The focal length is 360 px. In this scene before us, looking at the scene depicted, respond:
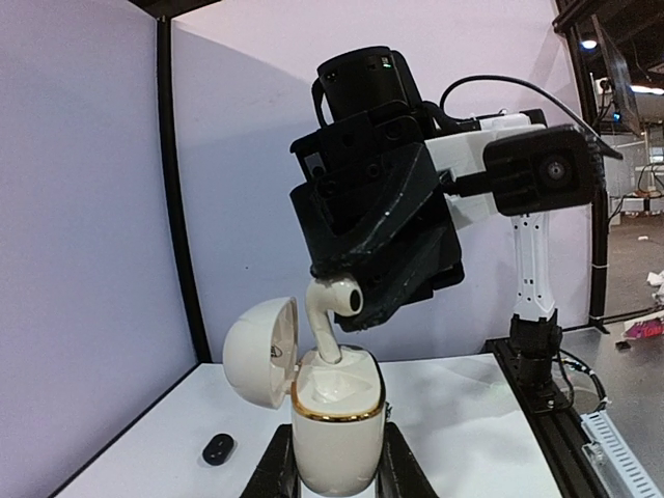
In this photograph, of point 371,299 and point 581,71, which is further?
point 581,71

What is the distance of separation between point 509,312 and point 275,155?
646mm

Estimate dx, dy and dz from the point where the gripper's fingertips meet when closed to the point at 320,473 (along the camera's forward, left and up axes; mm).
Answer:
(-23, 3, 4)

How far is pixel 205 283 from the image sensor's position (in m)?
0.867

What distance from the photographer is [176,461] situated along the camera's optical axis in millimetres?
466

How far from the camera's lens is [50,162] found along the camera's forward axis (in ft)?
1.531

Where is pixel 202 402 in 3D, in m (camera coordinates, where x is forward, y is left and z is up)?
(0.656, 0.249, -0.310)

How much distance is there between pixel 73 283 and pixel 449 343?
0.795 meters

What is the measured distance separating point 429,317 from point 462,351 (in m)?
0.121

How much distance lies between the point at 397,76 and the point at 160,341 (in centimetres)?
75.9

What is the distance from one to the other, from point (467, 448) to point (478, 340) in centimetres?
37.7

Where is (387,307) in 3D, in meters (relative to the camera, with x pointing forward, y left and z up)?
(0.105, -0.019, -0.017)

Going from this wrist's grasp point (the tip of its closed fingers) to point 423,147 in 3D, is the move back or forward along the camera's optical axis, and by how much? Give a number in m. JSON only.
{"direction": "forward", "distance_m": 0.052}

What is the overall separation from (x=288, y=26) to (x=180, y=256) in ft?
2.028

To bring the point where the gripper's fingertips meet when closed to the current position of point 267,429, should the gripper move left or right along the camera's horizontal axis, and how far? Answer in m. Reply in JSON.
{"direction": "left", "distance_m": 0.100}

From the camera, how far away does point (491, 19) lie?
2.037ft

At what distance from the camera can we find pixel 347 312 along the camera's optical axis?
0.104 metres

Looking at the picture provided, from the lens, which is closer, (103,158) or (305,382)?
(305,382)

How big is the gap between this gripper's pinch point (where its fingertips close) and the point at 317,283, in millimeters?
46

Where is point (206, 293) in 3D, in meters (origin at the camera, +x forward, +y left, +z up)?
(0.872, 0.299, -0.108)

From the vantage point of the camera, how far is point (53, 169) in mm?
476

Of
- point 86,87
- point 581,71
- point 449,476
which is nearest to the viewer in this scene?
point 449,476

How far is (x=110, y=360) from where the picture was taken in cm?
58.4

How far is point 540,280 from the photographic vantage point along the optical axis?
1.547 ft

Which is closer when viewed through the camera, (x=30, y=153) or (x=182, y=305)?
(x=30, y=153)

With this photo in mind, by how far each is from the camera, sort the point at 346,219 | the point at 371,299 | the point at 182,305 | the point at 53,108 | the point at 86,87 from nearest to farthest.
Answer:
the point at 371,299
the point at 346,219
the point at 53,108
the point at 86,87
the point at 182,305

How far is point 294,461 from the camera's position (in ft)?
0.266
